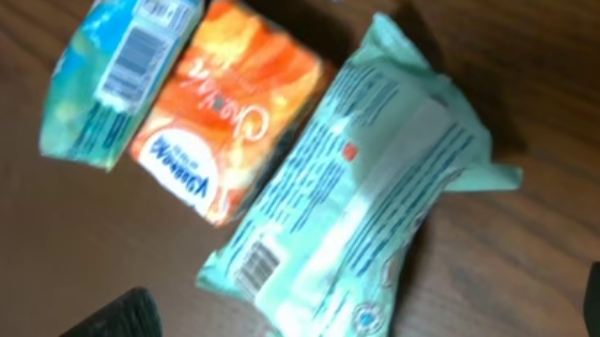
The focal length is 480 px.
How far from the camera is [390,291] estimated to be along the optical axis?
156mm

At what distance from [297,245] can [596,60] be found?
128mm

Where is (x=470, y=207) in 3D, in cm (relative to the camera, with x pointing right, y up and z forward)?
(6.5, -1.5, 17.6)

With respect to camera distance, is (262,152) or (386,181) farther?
(262,152)

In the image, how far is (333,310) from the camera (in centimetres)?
16.0

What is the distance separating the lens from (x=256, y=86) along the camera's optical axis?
171mm

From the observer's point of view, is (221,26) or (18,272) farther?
(18,272)

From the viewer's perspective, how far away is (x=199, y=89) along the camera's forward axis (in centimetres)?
18.4

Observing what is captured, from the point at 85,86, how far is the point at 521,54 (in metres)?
0.160

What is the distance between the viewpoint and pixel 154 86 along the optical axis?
0.593 feet

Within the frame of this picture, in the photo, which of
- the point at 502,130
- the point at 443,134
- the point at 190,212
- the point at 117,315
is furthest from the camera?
the point at 190,212

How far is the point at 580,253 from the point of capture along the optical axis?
16.3 centimetres

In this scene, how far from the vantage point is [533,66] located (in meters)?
0.167

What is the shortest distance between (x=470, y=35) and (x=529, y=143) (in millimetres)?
47

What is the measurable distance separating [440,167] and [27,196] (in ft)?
0.660

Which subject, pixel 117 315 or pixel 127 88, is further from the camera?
pixel 127 88

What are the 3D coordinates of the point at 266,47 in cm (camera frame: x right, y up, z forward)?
(-1.2, 4.4, 17.2)

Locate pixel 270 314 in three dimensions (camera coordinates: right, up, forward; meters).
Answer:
(-0.010, -0.052, 0.176)

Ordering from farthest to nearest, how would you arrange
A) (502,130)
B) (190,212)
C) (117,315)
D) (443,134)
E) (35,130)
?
(35,130) > (190,212) > (502,130) > (443,134) > (117,315)

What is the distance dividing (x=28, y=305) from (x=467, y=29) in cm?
23.8

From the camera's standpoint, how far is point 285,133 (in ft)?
0.579

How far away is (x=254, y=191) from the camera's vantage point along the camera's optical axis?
186 mm

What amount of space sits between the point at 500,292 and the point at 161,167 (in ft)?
0.449
